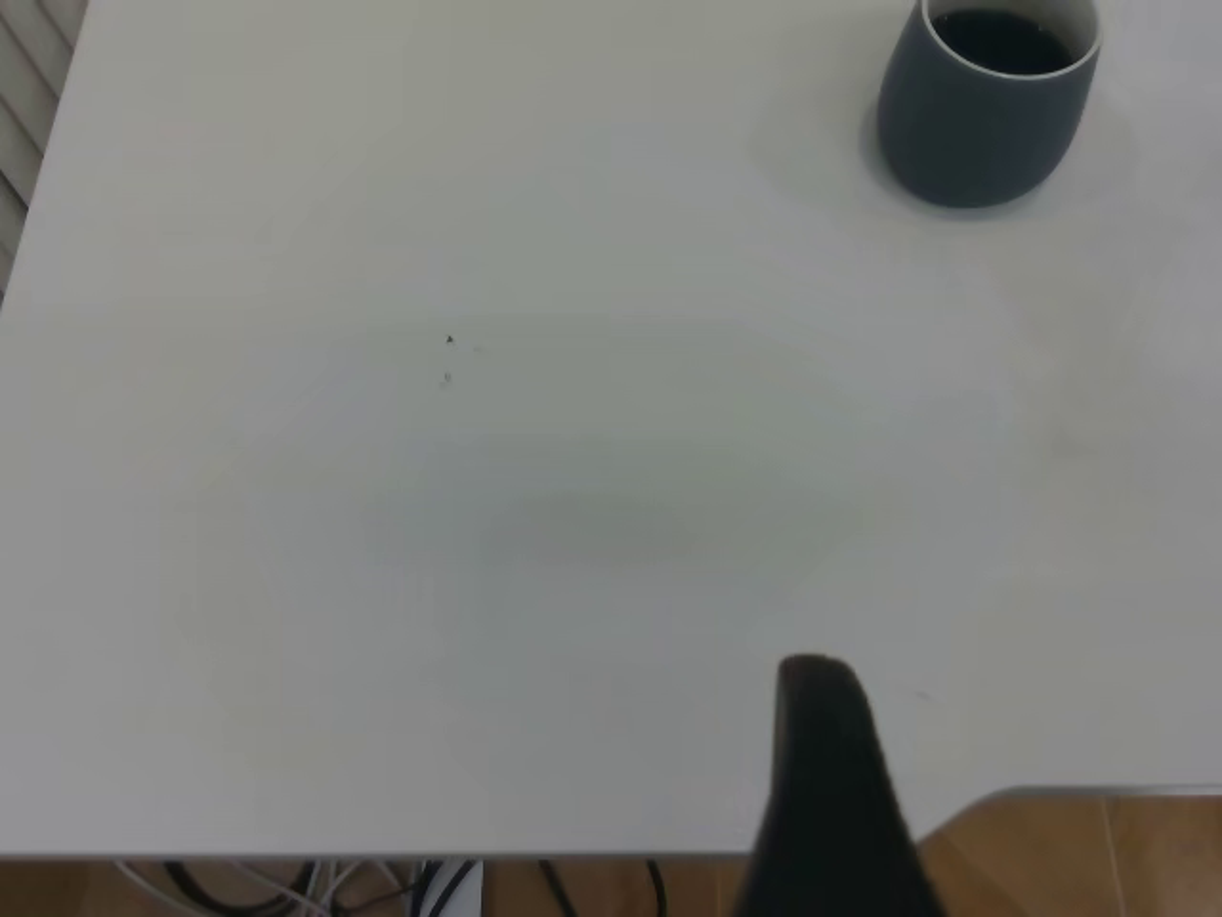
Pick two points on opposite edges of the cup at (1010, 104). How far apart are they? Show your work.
True size ≈ 9.3 cm
Edges: (879, 104), (1083, 104)
Size in the image = 1083 - 879 = 204 px
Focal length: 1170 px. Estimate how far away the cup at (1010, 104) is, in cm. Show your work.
Depth = focal length × true size / size in the image = 1170 × 9.3 / 204 = 53.3 cm
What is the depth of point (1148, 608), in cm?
48.7
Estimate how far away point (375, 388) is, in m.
0.55
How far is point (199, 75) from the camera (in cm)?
63.4
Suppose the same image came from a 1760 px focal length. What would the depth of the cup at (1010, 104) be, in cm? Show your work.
Depth = focal length × true size / size in the image = 1760 × 9.3 / 204 = 80.2 cm
